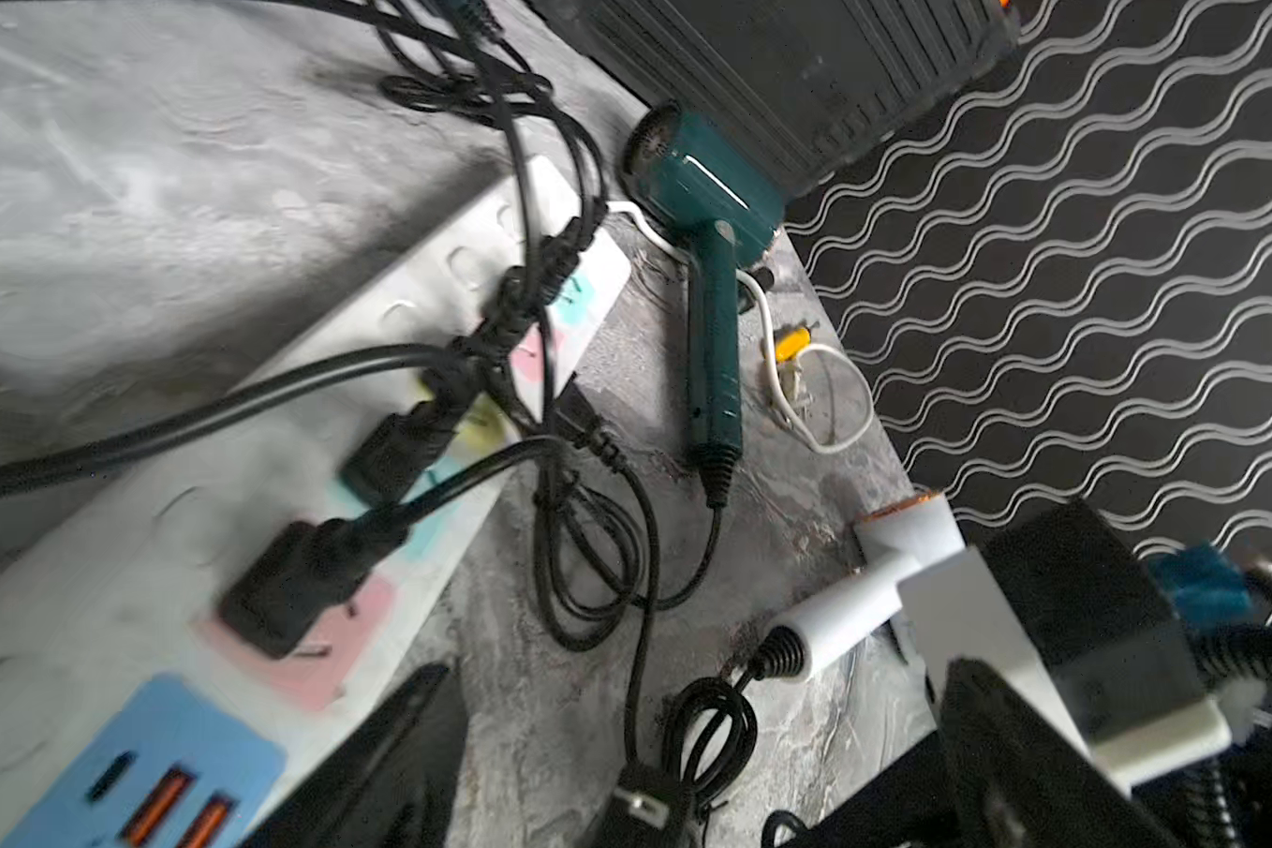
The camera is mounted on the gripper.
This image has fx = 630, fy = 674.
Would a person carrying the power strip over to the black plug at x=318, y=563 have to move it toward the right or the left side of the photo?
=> Right
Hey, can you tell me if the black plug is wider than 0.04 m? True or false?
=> False
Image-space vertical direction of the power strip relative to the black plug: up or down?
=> Down
